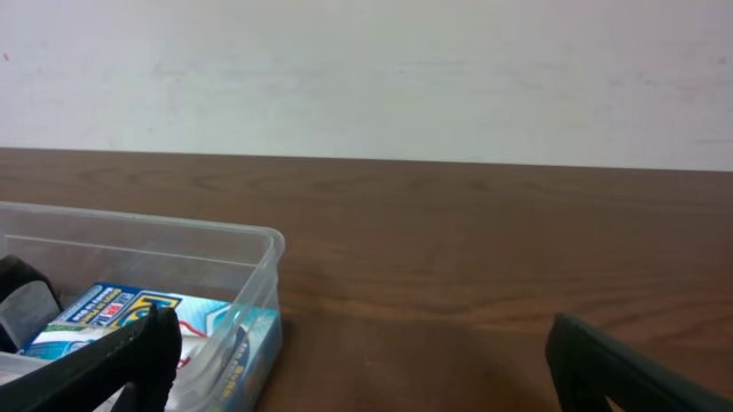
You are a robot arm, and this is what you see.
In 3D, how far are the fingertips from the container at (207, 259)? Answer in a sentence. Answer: Measured from the fingertips, the container at (207, 259) is 0.240 meters away.
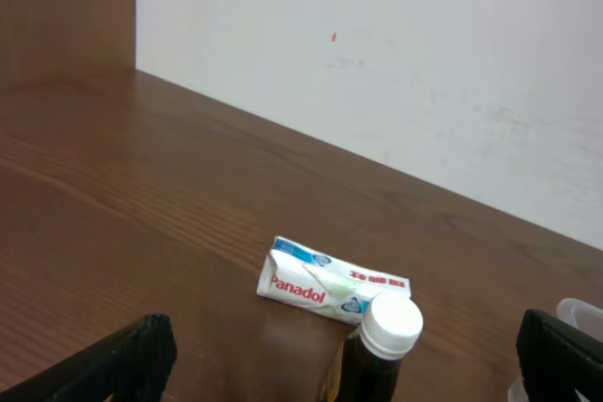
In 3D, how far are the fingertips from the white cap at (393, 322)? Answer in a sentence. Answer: Measured from the fingertips, the white cap at (393, 322) is 0.098 meters away.
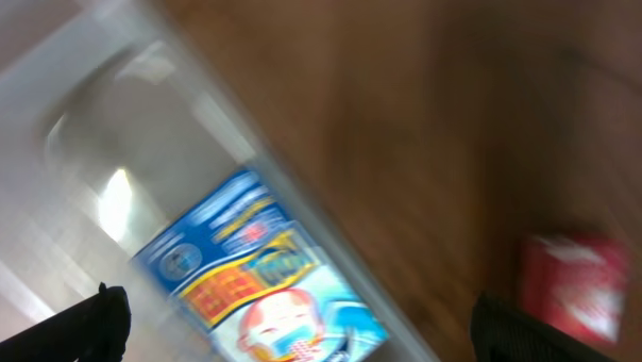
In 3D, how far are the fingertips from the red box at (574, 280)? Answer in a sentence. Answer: Measured from the fingertips, the red box at (574, 280) is 0.303 meters away.
